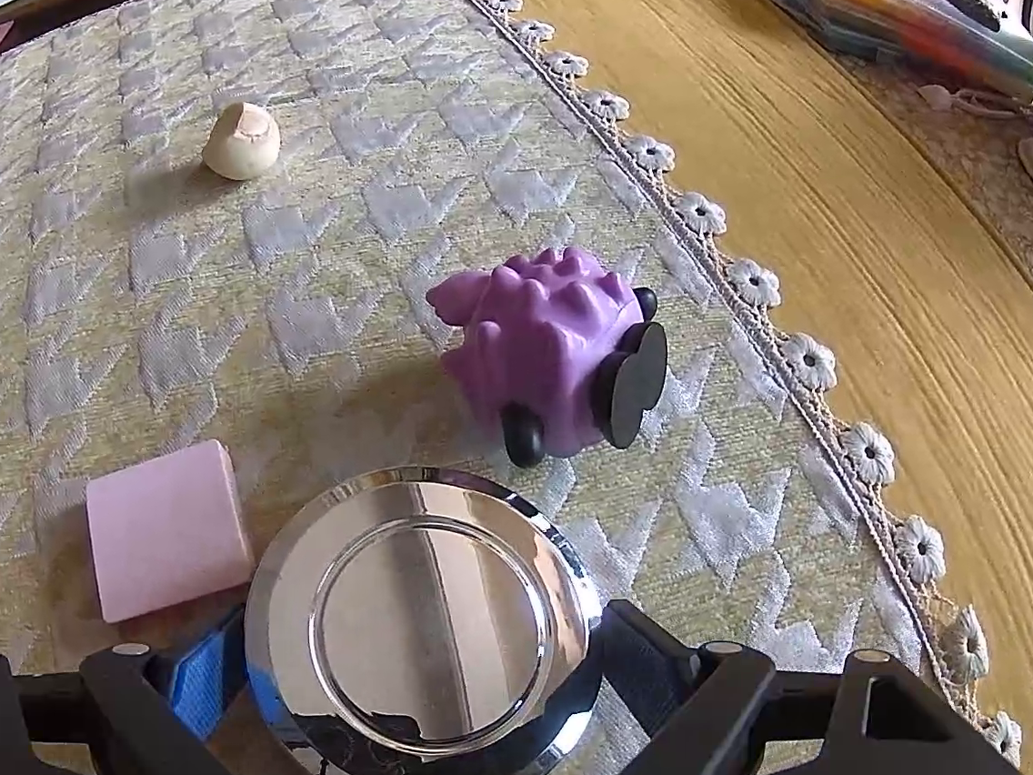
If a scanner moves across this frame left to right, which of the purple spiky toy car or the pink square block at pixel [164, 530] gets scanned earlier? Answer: the pink square block
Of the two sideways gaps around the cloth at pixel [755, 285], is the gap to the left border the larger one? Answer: yes
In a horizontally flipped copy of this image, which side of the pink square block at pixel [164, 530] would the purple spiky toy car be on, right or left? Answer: left
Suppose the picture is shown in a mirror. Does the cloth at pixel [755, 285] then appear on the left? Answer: yes
